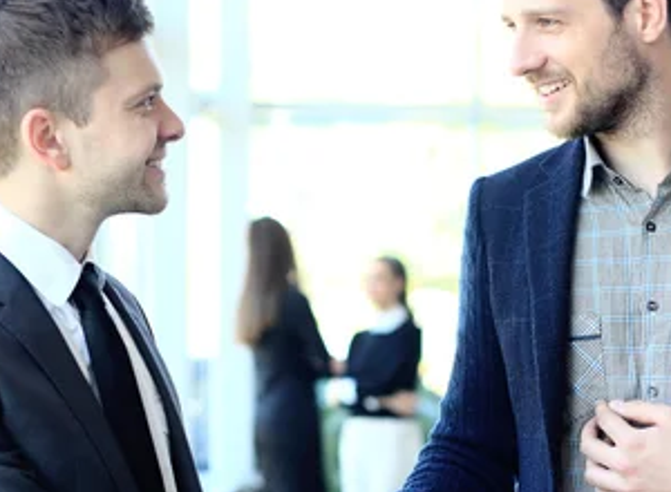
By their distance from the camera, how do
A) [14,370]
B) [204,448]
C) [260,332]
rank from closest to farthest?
[14,370]
[260,332]
[204,448]

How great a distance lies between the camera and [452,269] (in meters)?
9.07

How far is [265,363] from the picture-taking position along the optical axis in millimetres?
5863

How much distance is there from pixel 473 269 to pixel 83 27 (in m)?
0.64

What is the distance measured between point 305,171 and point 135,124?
23.5 ft

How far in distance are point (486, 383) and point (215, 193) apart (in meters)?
6.84

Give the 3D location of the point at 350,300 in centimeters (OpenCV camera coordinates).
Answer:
(9, 35, 891)

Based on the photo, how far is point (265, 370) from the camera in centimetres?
587

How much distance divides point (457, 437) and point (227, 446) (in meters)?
6.64

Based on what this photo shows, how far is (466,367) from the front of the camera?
2.01 m

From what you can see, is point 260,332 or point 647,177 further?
point 260,332

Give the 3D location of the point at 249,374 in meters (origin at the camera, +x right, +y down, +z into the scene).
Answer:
(-0.53, 0.79, 8.64)

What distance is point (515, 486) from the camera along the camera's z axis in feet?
7.00

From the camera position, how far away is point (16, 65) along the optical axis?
5.77ft

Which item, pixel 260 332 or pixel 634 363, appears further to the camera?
pixel 260 332

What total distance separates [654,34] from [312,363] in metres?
4.02

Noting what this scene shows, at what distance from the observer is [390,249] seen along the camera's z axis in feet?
29.5

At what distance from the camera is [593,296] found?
1.86 m

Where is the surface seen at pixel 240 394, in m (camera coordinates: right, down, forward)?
(-0.58, 0.91, 8.63)

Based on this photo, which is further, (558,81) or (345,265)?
(345,265)

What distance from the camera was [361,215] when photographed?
8.97m

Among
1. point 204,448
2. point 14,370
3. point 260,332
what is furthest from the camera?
point 204,448

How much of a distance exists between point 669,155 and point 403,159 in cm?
718
